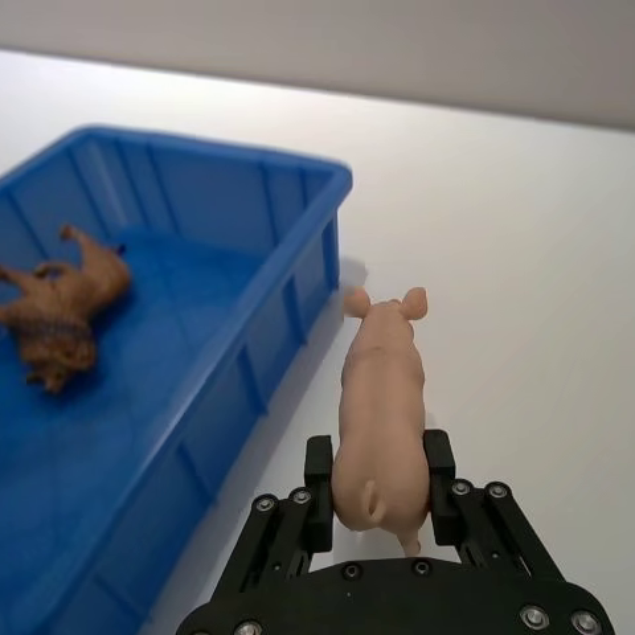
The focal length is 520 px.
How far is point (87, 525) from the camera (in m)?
0.140
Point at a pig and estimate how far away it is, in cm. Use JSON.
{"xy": [381, 470], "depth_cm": 15.1}
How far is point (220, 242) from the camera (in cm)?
32.9
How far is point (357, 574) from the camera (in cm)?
11.0
